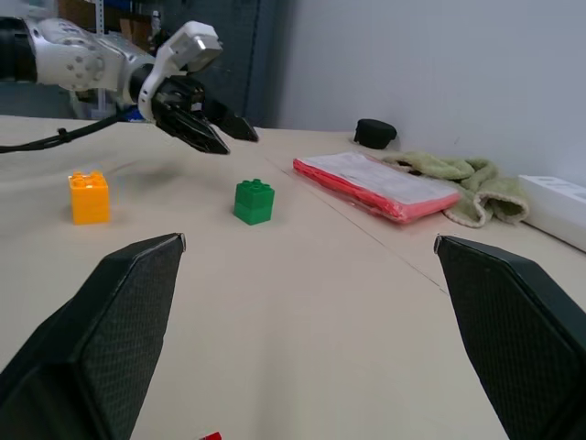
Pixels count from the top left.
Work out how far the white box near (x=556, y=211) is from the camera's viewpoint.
Approximately 52.6 cm.

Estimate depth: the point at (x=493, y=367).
Approximately 7.3 cm.

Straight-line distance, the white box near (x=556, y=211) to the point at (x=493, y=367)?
Approximately 57.4 cm.

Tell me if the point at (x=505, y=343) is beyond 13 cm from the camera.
No.

